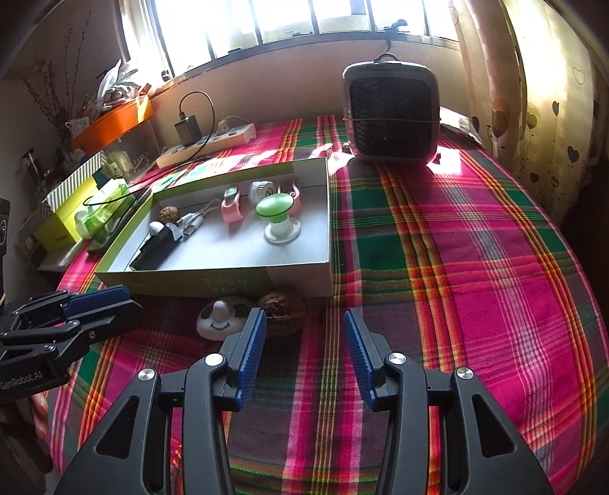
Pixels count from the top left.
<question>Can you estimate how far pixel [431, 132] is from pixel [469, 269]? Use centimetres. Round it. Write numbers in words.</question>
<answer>sixteen centimetres</answer>
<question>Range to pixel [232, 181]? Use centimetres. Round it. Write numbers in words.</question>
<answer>twenty-six centimetres</answer>
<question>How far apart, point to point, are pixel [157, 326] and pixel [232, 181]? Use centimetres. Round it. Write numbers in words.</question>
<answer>eighteen centimetres</answer>
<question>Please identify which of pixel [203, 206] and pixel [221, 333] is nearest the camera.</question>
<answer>pixel [221, 333]</answer>
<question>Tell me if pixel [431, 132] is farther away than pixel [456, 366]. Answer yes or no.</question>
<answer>yes</answer>
